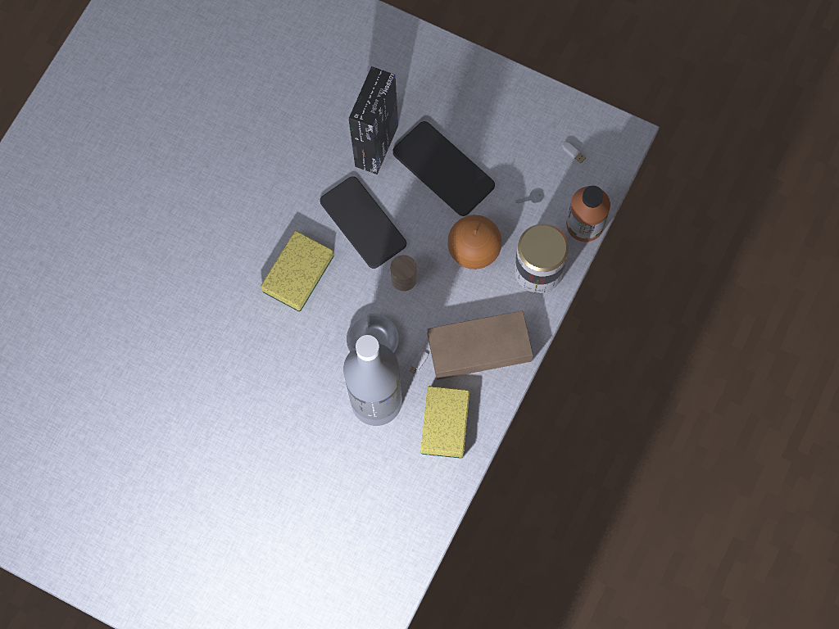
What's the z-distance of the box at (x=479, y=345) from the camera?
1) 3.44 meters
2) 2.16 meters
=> 2
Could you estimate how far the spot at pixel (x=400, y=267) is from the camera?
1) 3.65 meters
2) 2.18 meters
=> 2
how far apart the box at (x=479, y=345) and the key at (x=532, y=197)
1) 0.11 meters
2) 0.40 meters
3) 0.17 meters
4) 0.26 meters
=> 4
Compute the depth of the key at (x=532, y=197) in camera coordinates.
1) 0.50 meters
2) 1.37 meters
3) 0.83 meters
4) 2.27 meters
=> 4
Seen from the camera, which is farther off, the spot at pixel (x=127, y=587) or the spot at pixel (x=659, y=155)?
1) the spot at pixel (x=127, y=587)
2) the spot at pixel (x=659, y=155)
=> 2
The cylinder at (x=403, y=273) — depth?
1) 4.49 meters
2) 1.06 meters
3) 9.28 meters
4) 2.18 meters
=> 4
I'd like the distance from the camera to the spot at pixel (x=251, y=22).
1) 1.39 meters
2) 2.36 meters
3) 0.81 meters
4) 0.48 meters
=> 2
